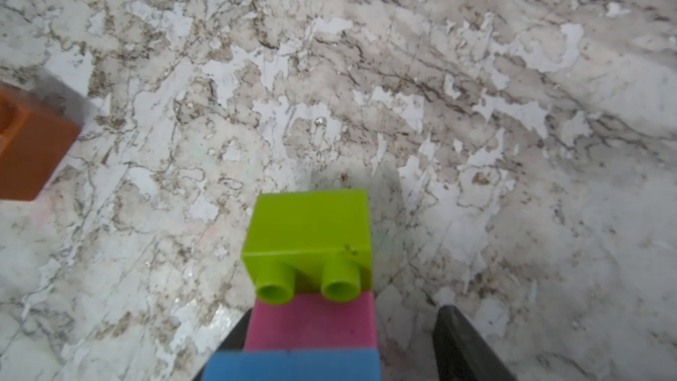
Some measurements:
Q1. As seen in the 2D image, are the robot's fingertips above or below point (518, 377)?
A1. Above

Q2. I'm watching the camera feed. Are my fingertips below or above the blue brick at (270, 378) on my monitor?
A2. Above

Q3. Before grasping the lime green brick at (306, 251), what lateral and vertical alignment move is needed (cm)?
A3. Left: 0.9 cm; up: 3.8 cm

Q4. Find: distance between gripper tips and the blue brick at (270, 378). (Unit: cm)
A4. Approximately 4.5 cm

